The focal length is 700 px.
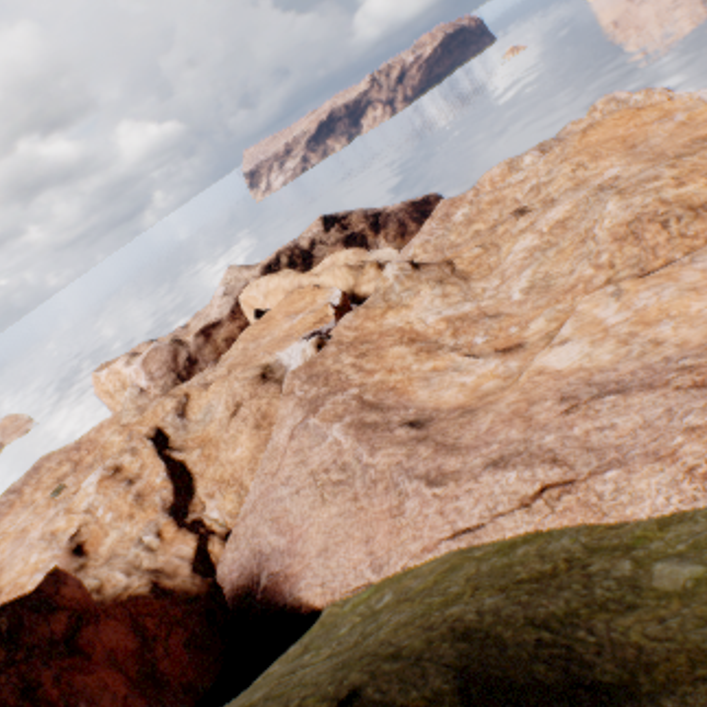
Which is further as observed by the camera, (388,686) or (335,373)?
(335,373)

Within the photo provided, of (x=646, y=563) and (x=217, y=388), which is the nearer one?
(x=646, y=563)

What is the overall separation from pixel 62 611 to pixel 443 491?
48.3 ft

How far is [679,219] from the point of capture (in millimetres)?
33172

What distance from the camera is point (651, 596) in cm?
1674

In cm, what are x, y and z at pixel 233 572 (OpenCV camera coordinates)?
(-615, 1077, 3505)

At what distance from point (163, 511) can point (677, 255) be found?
1209 inches

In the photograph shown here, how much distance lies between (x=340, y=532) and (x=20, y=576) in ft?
81.2

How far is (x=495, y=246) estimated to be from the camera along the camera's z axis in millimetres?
48108

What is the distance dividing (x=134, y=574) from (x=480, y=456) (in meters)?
21.1

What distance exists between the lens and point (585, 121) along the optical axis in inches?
2867

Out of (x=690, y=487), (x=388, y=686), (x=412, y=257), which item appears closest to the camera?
(x=388, y=686)

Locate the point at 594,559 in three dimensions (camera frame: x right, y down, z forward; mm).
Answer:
(6158, 5331, 19801)

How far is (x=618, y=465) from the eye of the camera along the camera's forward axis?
22378mm

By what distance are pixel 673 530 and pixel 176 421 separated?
136 feet

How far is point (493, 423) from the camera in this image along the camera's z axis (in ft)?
92.3

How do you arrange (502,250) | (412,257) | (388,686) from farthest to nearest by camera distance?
(412,257) > (502,250) > (388,686)

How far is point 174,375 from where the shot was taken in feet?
254

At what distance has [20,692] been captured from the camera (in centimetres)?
2008

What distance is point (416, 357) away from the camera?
38.7 meters

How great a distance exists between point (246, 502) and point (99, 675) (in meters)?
16.7

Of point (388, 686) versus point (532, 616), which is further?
point (532, 616)

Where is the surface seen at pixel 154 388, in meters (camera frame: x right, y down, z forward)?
(-22.59, 3.86, 76.78)
